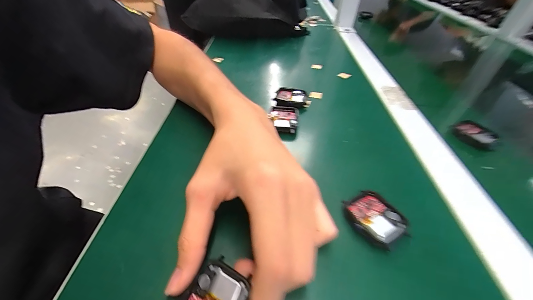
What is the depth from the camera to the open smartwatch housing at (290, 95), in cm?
32.4
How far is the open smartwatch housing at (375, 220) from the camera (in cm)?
18.5
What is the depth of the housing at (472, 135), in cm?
27.9
